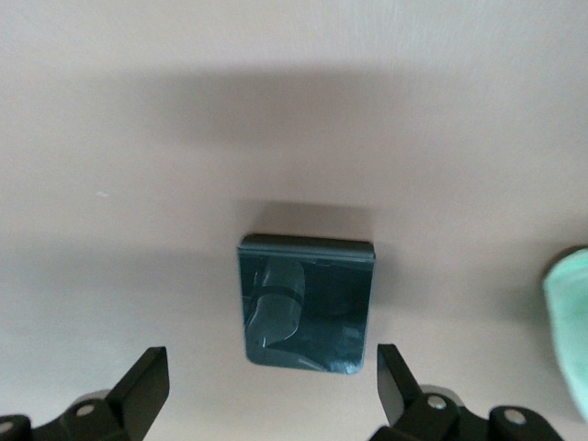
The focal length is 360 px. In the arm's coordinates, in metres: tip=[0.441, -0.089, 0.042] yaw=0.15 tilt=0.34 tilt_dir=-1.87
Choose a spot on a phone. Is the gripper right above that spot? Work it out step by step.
Phone: at (309, 303)
Where the gripper would land: (285, 305)
Error right in the image ~ 0.013 m
Error up in the image ~ 0.003 m
Image right, in the arm's axes = (cos(yaw), sin(yaw)) = (cos(0.15), sin(0.15)) = (0.989, 0.149)
Image up, in the arm's axes = (-sin(yaw), cos(yaw)) = (-0.149, 0.989)
Move = error right * image right + error up * image up = 0.013 * (0.989, 0.149) + 0.003 * (-0.149, 0.989) = (0.012, 0.005) m
Target = tip + move = (0.441, -0.089) + (0.012, 0.005) = (0.453, -0.084) m
Length of the move = sqrt(0.012**2 + 0.005**2) = 0.013 m
Lined up (within 0.02 m)? 0.013 < 0.02, so yes
